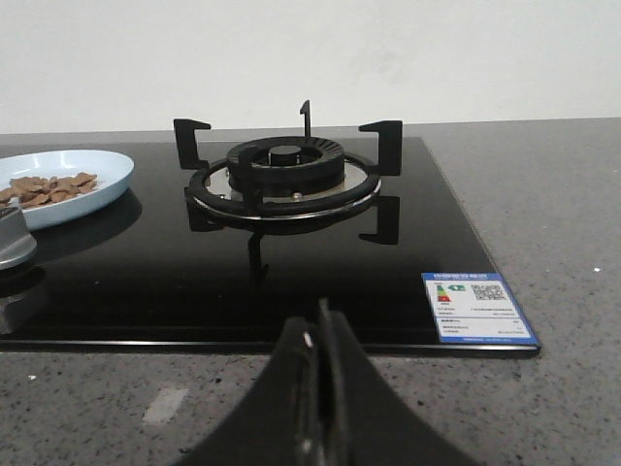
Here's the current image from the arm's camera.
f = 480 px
Relative to the camera, pixel (x=570, y=67) sits at a depth of 66.2 cm.
A string stretched from pixel (x=256, y=92) to pixel (x=121, y=91) would measure 20.1 cm.
The distance from pixel (x=247, y=373) to pixel (x=300, y=302) is 5.6 cm.
The Euclidean distance from pixel (x=248, y=380) to pixel (x=564, y=323) measures 16.8 cm.
The camera is separated from pixel (x=564, y=323) by 25.6 cm.
In terms of distance to the camera, between pixel (x=121, y=91) and pixel (x=247, y=373) the larger belongs to pixel (x=121, y=91).
Of pixel (x=300, y=302) and pixel (x=248, y=380), the more distant from the viewpoint is pixel (x=300, y=302).
Looking through the camera, pixel (x=256, y=92) is about 70.1 cm away.
